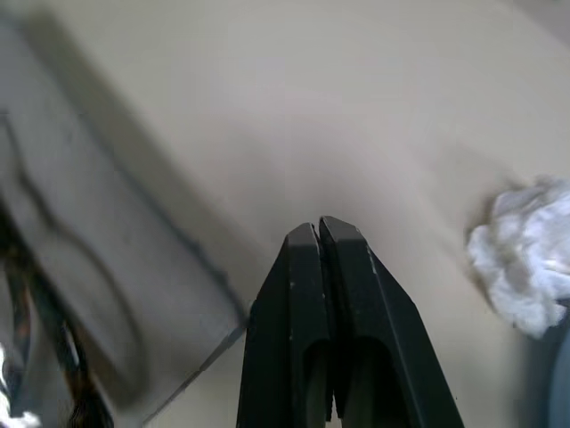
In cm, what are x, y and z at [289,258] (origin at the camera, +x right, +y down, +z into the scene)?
(0.2, 0.9, 7.5)

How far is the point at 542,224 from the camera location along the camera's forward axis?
143 mm

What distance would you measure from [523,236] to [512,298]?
1.03 inches

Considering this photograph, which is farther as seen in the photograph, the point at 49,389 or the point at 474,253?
the point at 474,253

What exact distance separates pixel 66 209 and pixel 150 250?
0.031 meters

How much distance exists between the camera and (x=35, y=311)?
0.323 feet

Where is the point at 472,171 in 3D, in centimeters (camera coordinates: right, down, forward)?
(10.7, -2.3, 19.5)

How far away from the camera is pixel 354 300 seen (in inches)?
2.49

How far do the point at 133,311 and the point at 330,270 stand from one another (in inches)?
2.43

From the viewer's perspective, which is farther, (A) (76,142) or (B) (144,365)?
(A) (76,142)

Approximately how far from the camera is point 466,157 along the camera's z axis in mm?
199

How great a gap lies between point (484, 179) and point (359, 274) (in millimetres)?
161

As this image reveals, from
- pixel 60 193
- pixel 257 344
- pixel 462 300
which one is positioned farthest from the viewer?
pixel 462 300

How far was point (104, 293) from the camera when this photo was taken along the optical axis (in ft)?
0.338

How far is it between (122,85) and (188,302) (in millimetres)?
107

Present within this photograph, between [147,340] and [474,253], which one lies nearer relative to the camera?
[147,340]

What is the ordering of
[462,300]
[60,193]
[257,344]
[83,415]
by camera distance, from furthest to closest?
[462,300], [60,193], [83,415], [257,344]

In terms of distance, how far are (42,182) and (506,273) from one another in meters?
0.176

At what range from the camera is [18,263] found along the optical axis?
104 millimetres

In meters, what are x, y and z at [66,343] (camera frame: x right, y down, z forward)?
(-0.059, 0.036, 0.096)

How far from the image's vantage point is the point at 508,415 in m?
0.129

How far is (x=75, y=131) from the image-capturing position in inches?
5.20

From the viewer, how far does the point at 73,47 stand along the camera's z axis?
15.6 centimetres
